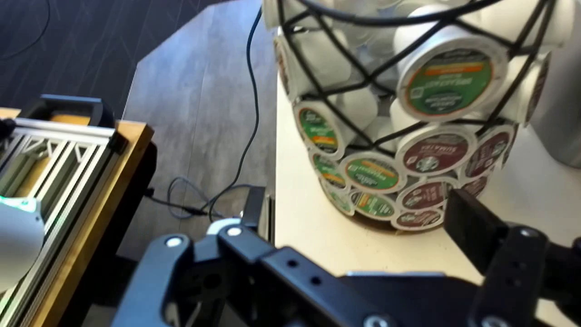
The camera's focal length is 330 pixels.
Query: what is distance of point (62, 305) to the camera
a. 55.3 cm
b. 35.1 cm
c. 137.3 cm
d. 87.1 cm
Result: a
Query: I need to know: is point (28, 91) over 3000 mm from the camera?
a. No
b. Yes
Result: a
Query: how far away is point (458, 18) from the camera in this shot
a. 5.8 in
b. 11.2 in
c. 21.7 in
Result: a
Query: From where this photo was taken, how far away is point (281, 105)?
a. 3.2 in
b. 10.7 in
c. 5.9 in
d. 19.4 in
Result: d
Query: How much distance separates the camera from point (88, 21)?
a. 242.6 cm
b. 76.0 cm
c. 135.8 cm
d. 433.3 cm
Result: a
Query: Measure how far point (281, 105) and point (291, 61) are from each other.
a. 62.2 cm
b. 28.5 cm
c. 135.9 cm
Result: b
